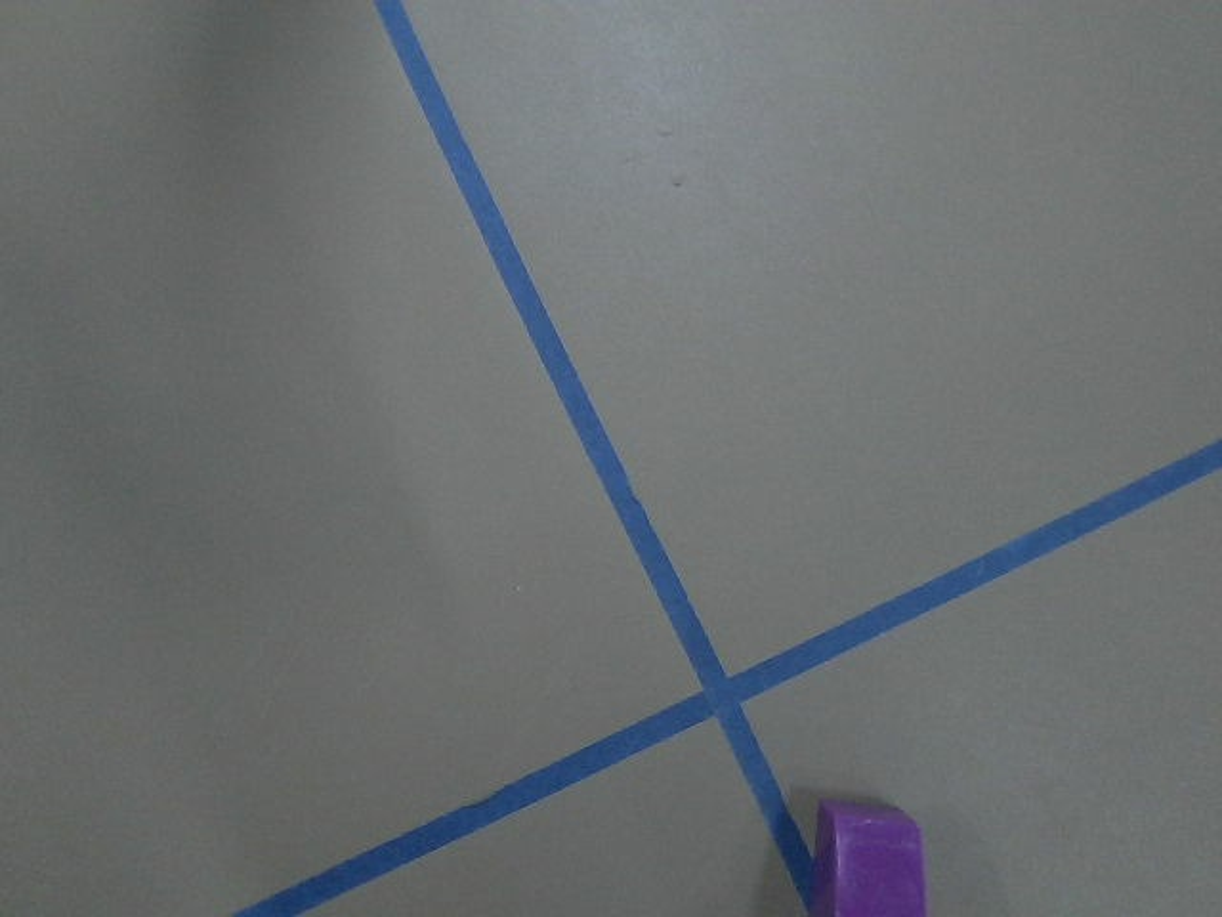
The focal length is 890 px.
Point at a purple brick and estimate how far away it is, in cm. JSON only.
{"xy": [867, 845], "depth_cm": 30.0}
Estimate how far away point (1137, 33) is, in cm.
36.1
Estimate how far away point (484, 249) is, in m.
0.348
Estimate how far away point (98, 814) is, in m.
0.323
